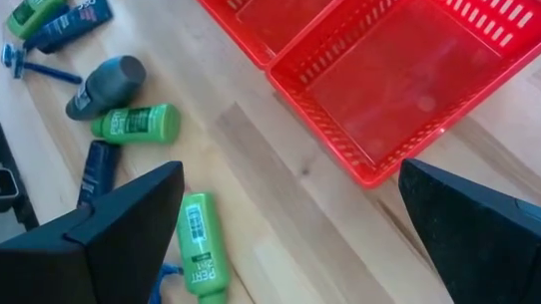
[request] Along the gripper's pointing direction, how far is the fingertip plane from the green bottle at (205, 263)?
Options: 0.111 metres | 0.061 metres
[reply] 0.111 metres
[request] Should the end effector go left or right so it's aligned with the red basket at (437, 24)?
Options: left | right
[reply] right
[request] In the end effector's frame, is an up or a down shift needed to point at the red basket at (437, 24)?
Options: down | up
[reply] up
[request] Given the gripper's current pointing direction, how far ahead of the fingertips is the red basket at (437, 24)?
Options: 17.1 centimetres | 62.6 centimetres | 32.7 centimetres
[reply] 17.1 centimetres
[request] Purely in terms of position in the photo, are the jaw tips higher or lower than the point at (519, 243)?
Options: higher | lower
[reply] higher
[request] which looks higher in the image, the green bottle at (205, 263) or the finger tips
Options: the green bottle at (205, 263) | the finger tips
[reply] the finger tips
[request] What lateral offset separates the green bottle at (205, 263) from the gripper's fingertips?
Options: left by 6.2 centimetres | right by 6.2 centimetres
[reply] left by 6.2 centimetres
